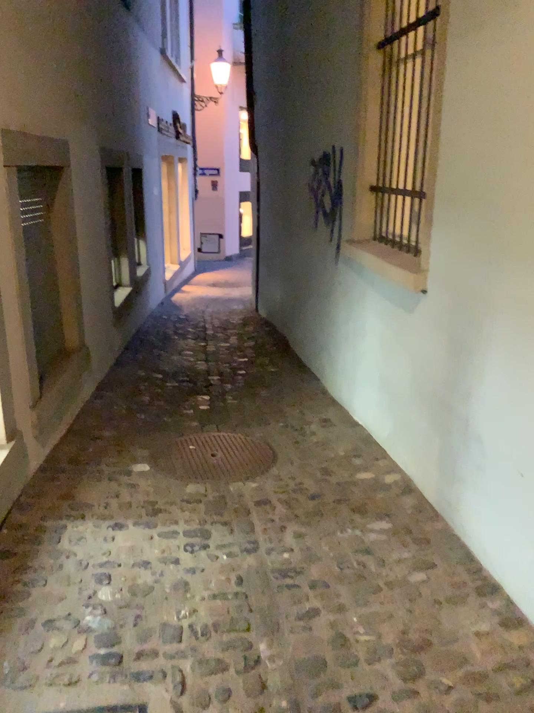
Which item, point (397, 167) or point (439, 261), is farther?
point (397, 167)

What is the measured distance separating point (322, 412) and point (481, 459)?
1831 mm

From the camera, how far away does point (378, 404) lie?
341 centimetres

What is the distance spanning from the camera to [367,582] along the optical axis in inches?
85.5

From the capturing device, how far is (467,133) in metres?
2.23

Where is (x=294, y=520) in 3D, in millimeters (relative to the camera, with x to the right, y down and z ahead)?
(128, 758, 2609)

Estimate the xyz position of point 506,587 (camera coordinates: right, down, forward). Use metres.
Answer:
(0.83, 0.83, 2.05)

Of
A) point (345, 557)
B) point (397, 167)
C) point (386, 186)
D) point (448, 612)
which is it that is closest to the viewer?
point (448, 612)

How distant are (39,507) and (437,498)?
178 cm

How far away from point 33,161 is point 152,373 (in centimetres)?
225

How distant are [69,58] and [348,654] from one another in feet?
11.9

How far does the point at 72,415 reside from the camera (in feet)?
11.8

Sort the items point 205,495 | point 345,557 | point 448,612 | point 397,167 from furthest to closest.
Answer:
point 397,167
point 205,495
point 345,557
point 448,612

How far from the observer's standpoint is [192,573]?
2229mm

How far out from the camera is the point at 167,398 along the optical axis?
4.27m

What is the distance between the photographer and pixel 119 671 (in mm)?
1749

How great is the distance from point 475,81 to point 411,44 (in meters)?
1.13

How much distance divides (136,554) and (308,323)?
2.98m

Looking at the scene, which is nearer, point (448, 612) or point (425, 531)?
point (448, 612)

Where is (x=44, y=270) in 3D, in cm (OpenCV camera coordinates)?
(-123, -43, 328)

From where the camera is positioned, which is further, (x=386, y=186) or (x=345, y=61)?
(x=345, y=61)

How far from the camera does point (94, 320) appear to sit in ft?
13.8

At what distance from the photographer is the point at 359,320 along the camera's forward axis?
3.78m
